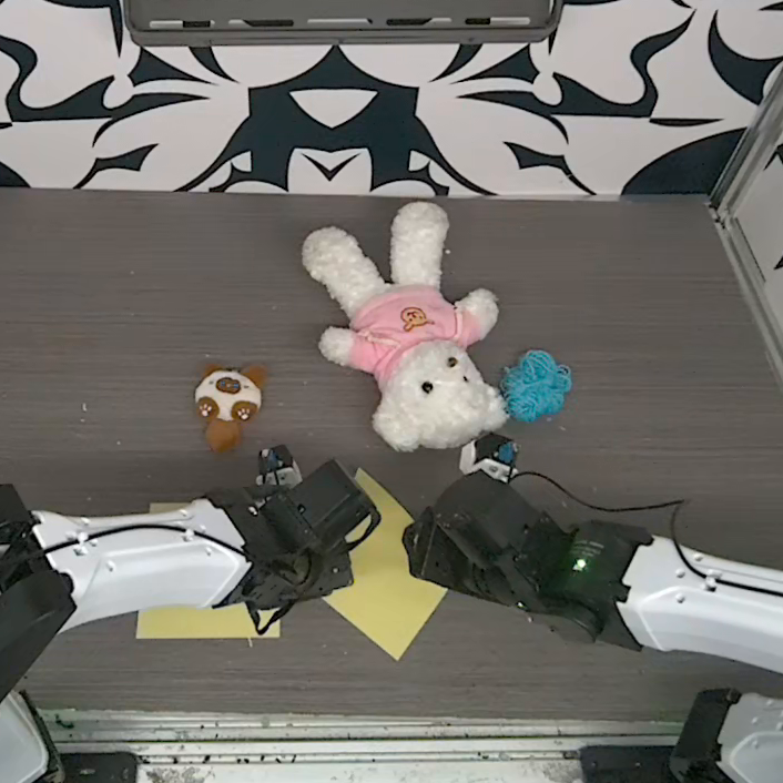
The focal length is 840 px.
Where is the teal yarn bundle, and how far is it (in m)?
(535, 387), 0.998 m
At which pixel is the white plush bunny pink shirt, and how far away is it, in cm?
(420, 346), 95.2 cm
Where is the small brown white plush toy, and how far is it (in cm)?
(225, 397), 98.3 cm
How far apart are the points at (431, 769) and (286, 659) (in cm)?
16.5
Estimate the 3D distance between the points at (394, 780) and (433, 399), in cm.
36.6
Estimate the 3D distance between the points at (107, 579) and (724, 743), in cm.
49.6
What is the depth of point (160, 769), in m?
0.77
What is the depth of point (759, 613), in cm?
52.4
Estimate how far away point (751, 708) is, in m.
0.65
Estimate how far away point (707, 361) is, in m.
1.06
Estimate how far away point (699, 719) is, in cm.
68.3
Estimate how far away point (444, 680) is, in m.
0.82
